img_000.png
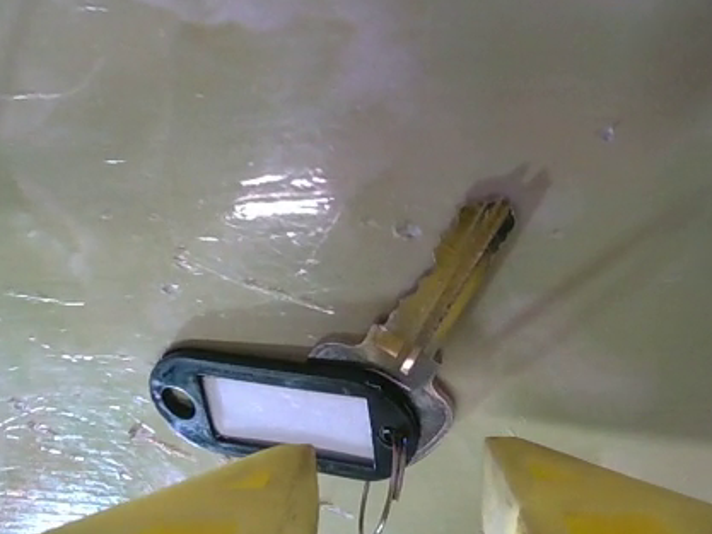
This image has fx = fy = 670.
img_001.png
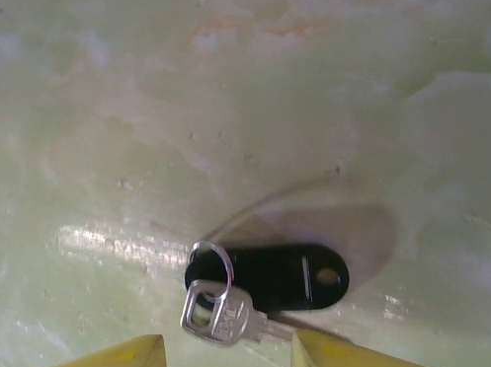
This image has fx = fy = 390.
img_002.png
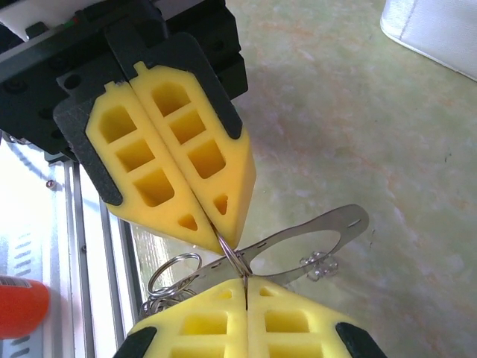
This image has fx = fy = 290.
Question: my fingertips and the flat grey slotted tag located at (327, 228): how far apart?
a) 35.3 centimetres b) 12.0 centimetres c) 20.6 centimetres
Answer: c) 20.6 centimetres

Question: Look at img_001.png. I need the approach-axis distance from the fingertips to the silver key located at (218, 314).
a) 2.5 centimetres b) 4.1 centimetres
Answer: a) 2.5 centimetres

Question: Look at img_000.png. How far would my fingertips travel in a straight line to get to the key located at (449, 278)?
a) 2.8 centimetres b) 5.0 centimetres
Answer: a) 2.8 centimetres

